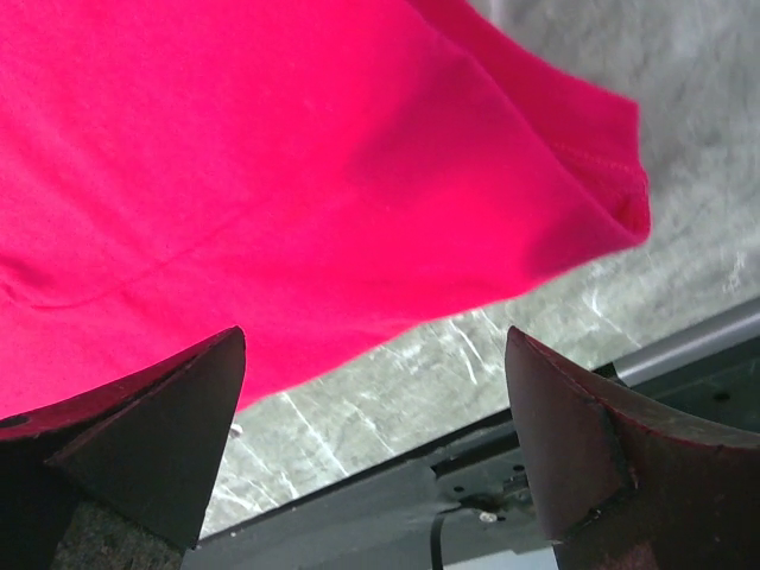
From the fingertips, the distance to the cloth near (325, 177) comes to 58 mm.
